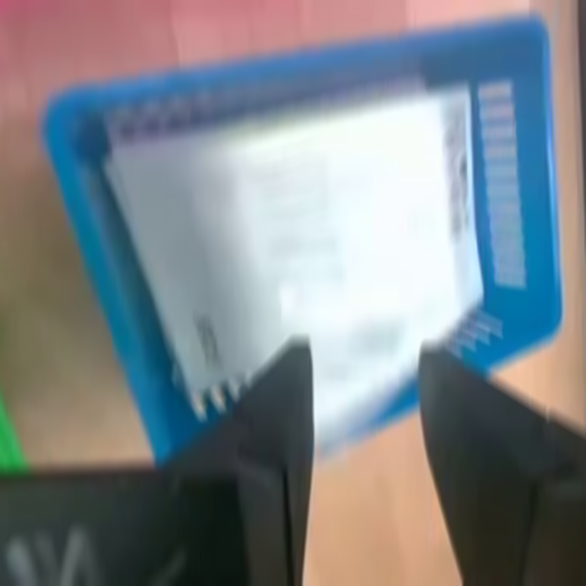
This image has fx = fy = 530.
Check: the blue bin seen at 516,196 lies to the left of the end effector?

No.

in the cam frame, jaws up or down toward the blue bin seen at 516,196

up

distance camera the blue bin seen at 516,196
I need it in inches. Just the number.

7.8

